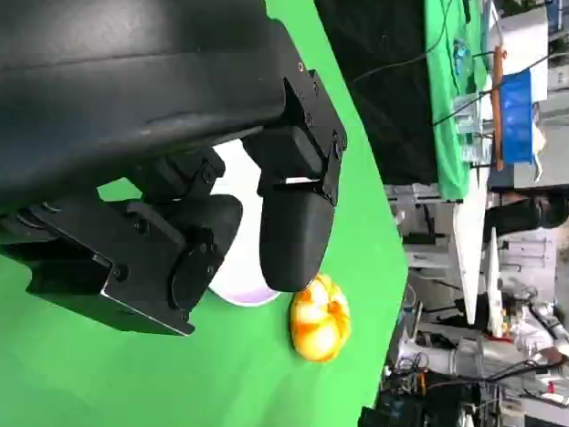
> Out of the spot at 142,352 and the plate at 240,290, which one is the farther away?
plate at 240,290
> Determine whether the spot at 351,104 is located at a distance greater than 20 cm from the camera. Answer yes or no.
yes
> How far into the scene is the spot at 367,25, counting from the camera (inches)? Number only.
32.2
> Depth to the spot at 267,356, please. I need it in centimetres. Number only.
37.6
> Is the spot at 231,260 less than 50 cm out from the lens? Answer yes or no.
yes
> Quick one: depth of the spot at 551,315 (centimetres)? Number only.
190.1
